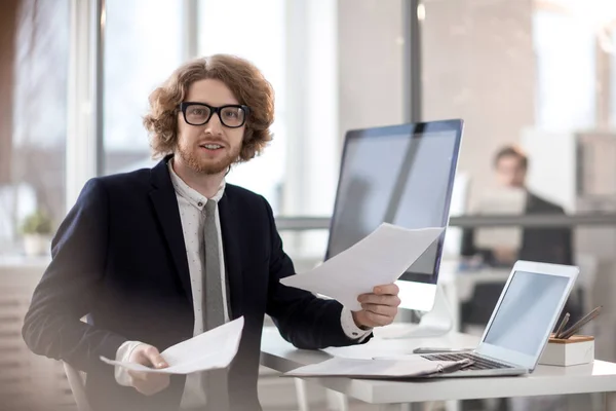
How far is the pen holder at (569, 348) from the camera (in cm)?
288.6
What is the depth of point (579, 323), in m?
2.87
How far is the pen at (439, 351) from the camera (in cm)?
303.0
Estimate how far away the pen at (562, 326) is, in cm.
288.3
